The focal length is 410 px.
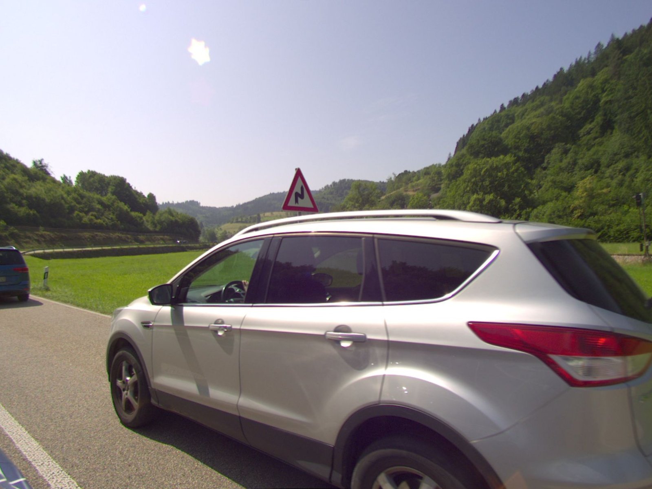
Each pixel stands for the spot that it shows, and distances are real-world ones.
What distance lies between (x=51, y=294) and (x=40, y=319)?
604 centimetres

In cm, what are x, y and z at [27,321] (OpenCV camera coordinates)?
(-646, 162, 853)

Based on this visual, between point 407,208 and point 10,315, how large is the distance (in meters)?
10.8

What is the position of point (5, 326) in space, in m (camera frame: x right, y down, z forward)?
(-6.41, 1.59, 7.87)

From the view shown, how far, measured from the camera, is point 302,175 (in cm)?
691

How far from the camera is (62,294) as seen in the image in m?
14.6

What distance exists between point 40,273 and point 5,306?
142 centimetres

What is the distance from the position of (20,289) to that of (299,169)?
8442 millimetres

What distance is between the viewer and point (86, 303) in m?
11.4

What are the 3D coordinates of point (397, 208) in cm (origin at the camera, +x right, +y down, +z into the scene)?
(37, -18, 213)

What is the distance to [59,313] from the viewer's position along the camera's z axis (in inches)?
377

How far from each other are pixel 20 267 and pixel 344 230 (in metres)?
11.3

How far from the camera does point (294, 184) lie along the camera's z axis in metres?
6.73

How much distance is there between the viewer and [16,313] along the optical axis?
31.5 ft

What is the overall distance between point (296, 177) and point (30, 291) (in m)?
8.29

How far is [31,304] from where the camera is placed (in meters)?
10.9

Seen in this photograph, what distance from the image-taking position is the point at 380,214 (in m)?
2.16

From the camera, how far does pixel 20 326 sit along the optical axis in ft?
25.9
